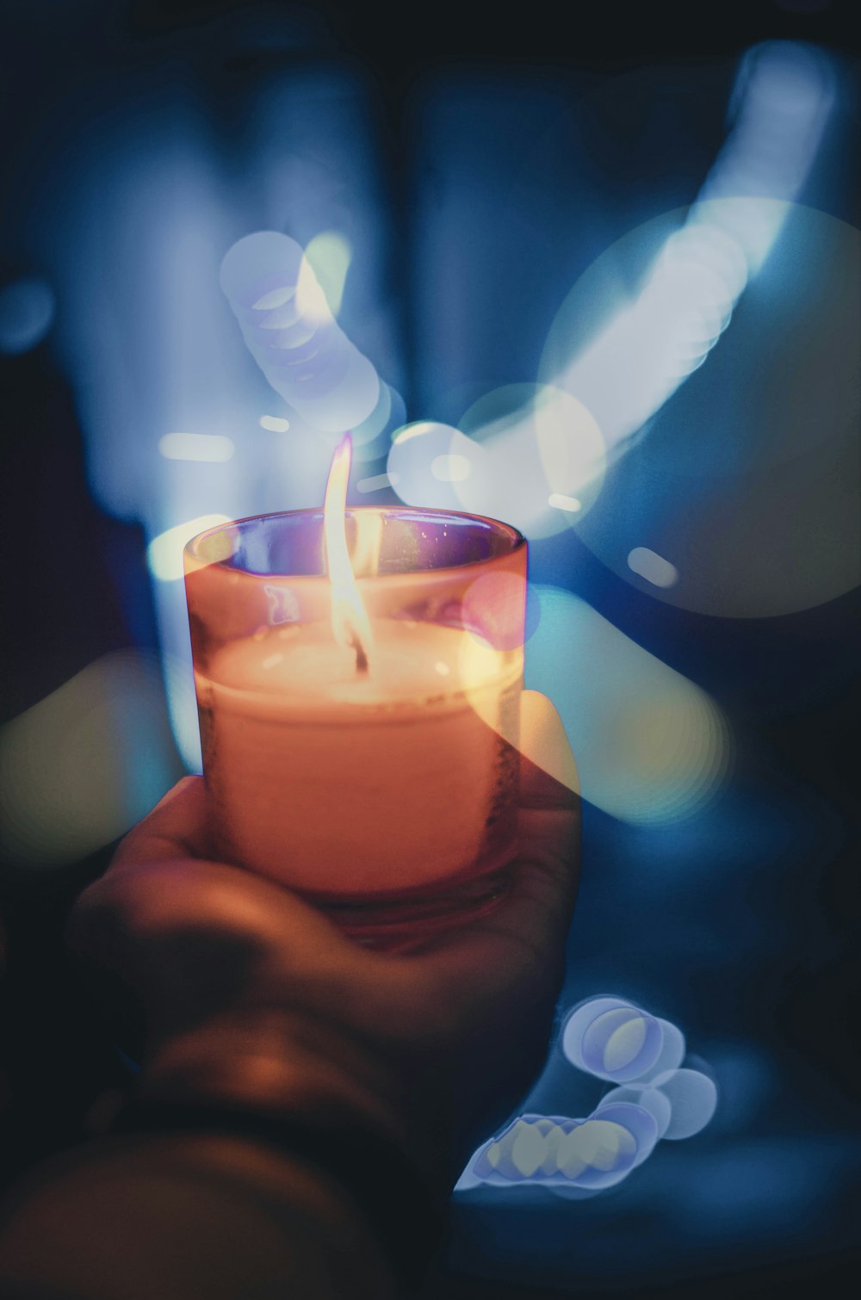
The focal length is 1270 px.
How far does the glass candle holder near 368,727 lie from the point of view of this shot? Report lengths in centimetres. 25.7 centimetres
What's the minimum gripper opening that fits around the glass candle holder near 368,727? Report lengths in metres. 0.069 metres
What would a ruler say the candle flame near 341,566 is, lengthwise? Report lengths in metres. 0.046 metres
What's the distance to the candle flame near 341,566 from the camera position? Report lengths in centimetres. 25.8 centimetres
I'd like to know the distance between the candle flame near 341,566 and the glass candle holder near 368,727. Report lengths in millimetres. 33 millimetres
